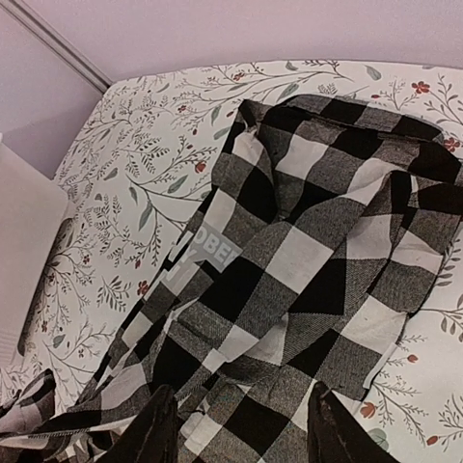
With respect to the gripper tips, the lateral displacement of the cloth at (287,288) is 3.2 centimetres to the right.
Projected onto the approach axis, the distance from the fingertips to the cloth at (287,288) comes to 11.3 centimetres.
